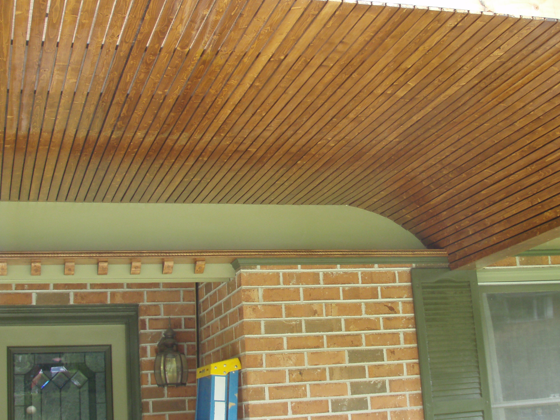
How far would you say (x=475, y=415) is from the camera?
417 cm

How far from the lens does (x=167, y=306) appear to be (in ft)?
15.5

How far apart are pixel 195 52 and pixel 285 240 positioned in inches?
84.3

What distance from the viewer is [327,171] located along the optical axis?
374 centimetres

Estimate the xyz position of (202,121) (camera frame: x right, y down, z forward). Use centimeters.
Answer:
(-32, -36, 297)

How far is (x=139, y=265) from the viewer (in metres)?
3.93

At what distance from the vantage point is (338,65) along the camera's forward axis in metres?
2.50

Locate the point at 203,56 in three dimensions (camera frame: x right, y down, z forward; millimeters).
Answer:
(-251, -505, 2383)

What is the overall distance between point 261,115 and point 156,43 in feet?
2.41

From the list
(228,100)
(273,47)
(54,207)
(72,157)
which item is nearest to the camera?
(273,47)

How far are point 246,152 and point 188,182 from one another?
0.57 meters

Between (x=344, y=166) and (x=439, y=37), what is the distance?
1384 millimetres

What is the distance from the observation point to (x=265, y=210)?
14.4 feet

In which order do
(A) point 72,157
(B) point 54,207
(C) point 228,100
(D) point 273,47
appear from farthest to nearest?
(B) point 54,207
(A) point 72,157
(C) point 228,100
(D) point 273,47

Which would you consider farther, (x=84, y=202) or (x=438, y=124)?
(x=84, y=202)

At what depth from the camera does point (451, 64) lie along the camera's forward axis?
256 centimetres

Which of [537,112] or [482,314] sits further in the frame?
[482,314]

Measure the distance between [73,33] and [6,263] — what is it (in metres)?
1.95

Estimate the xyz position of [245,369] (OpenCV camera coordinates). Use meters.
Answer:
(-0.18, 0.84, 3.91)

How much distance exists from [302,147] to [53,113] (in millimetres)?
1125

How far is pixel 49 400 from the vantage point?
443 cm

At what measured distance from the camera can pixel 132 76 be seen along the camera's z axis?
2.50 metres
